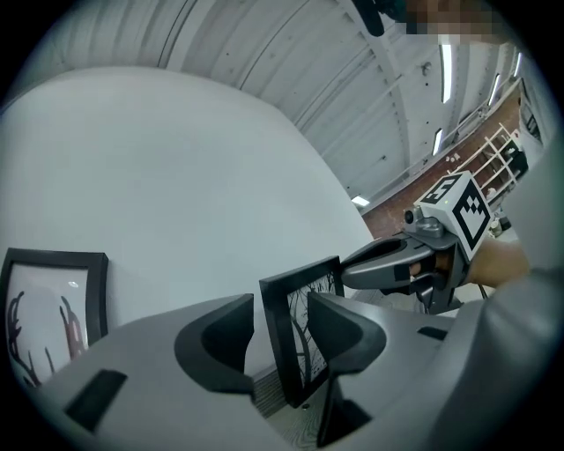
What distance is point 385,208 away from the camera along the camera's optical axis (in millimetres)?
4088

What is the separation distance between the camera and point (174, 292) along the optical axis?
0.338 ft

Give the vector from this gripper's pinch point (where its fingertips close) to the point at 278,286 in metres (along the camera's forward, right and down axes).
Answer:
(0.005, -0.011, 0.002)

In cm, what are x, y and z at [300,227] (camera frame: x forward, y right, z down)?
(27.6, 3.8, 0.4)

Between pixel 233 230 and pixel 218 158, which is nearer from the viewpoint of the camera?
pixel 233 230

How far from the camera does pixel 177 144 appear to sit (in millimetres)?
198

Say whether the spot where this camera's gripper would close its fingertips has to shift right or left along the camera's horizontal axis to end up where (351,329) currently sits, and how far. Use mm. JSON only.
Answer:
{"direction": "right", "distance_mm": 29}

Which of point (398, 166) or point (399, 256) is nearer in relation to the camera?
point (399, 256)

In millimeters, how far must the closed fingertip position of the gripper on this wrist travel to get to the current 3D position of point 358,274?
79

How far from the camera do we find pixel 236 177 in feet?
0.808

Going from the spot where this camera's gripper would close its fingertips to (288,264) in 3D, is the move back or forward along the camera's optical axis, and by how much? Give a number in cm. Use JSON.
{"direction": "forward", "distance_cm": 9.7}

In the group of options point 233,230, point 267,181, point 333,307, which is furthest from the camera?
point 267,181

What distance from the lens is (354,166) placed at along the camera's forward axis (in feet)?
8.124

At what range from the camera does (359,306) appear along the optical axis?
0.067 metres

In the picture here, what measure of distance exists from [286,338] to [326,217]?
13.27 inches

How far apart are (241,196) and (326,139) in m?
2.067

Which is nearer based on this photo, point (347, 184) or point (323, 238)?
point (323, 238)

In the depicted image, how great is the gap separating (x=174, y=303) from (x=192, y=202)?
132 millimetres

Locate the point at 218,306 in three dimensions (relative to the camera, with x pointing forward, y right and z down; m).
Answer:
(0.079, -0.043, 0.055)

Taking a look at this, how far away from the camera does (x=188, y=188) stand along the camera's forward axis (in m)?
0.172

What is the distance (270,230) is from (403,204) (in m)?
5.465

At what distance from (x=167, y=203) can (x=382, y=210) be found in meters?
5.578

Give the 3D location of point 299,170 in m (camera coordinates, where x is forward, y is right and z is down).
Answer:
(0.451, 0.061, -0.198)

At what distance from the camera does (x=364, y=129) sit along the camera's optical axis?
1653mm

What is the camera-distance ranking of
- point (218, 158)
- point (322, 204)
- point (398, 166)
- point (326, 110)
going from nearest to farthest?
point (218, 158) → point (322, 204) → point (326, 110) → point (398, 166)

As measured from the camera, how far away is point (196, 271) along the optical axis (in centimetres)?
12.7

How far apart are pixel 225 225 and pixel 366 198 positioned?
194.26 inches
